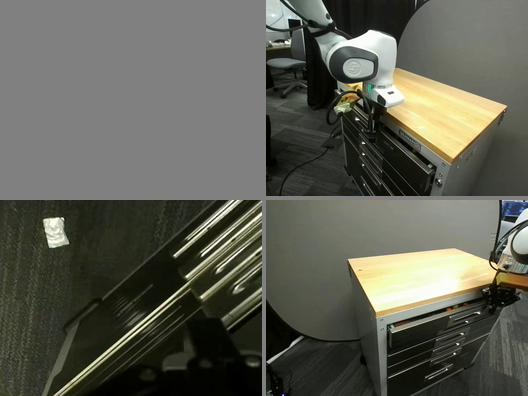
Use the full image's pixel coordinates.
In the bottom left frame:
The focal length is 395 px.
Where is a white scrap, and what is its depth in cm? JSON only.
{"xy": [55, 232], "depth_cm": 102.0}
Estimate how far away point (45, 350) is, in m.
1.117
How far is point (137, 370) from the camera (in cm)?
12.2
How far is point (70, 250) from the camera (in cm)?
103.3
